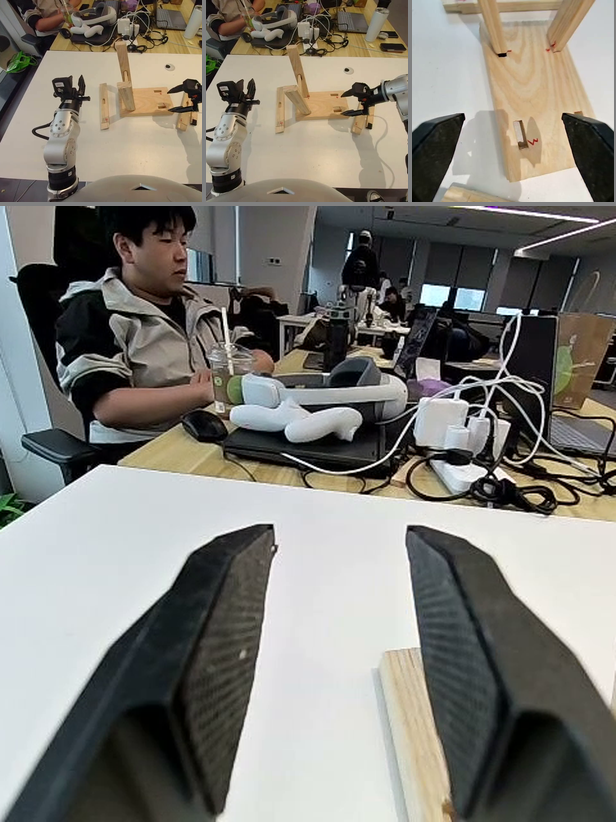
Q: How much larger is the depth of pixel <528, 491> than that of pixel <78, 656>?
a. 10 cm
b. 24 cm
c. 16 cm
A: b
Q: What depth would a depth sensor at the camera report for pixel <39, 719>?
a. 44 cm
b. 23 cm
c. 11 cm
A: b
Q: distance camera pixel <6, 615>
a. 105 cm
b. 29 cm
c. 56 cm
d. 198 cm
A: b
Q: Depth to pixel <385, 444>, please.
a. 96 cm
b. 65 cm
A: b
